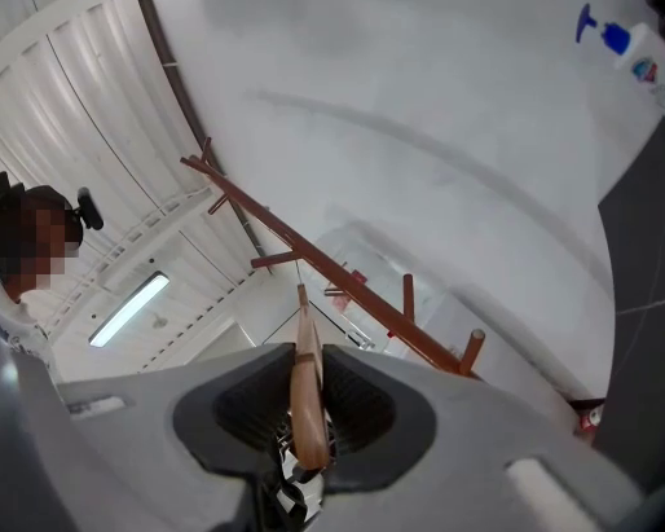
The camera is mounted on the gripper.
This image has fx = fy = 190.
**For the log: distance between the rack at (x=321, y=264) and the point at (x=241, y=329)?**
Approximately 3215 mm.

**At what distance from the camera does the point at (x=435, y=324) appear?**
Approximately 542 mm.

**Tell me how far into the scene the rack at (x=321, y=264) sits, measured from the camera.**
Approximately 333 mm.

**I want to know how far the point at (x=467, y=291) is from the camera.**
Approximately 543 mm.

